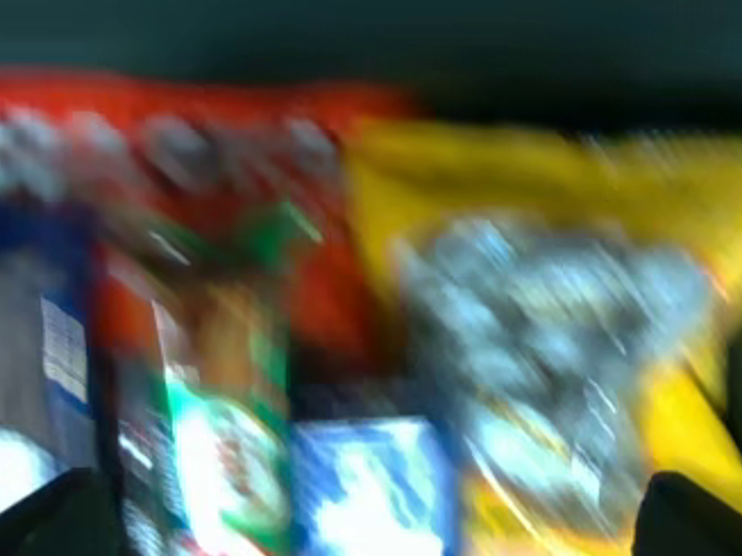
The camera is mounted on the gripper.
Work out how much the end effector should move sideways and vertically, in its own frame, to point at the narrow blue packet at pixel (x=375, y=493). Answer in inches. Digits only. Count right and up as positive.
(0.1, -1.6)

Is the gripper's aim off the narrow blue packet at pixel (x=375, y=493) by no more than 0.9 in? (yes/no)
no

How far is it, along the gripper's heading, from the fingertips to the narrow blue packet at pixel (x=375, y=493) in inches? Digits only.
1.7

